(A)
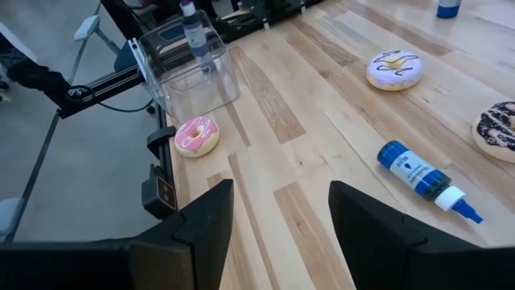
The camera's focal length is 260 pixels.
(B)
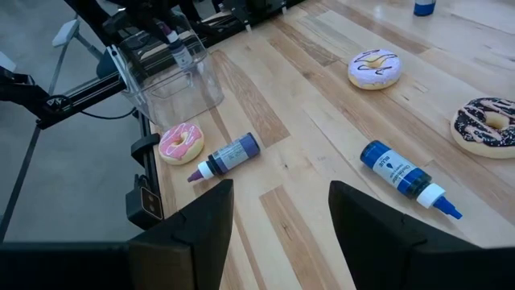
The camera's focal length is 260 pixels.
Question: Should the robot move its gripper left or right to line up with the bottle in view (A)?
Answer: right

